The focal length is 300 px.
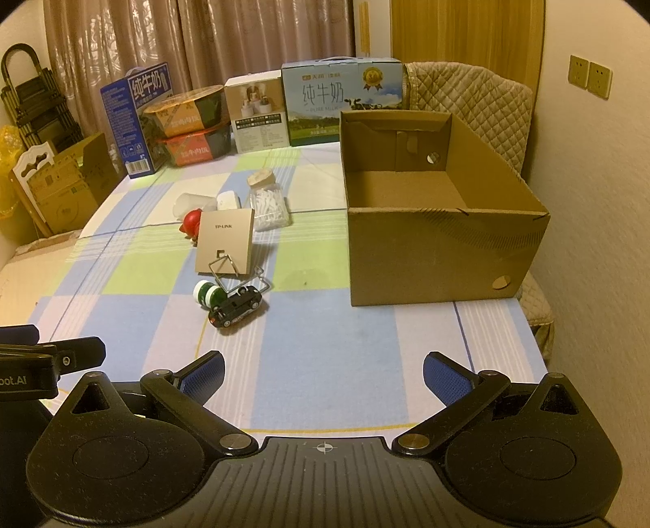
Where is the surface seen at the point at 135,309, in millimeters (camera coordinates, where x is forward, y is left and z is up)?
(365, 267, -40)

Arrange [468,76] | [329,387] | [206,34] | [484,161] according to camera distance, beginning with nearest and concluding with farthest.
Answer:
[329,387], [484,161], [468,76], [206,34]

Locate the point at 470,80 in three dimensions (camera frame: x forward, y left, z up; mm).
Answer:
(630, -400, 552)

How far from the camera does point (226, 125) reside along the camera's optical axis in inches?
24.86

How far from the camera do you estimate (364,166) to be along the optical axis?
0.55 m

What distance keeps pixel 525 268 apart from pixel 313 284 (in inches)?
10.11

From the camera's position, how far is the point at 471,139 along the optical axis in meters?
0.40

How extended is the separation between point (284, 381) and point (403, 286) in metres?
0.16

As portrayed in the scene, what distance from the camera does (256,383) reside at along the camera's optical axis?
0.942 ft

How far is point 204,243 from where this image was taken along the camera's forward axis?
399mm

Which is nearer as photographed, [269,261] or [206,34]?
[269,261]

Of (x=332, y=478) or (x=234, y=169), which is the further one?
(x=234, y=169)

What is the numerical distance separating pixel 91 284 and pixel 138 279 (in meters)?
0.11

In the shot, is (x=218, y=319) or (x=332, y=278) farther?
(x=332, y=278)

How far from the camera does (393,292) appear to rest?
0.33 metres

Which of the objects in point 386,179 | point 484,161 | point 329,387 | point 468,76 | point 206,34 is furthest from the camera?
point 206,34

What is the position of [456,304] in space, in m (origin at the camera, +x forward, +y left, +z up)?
(0.333, -0.154, -0.028)

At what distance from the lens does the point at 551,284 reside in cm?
78.0

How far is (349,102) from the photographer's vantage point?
60.6 centimetres

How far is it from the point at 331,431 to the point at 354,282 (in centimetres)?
15.2

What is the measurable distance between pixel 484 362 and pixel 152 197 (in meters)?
0.69

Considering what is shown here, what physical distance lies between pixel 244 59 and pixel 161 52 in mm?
489

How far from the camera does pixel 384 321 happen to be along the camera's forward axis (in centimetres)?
32.9
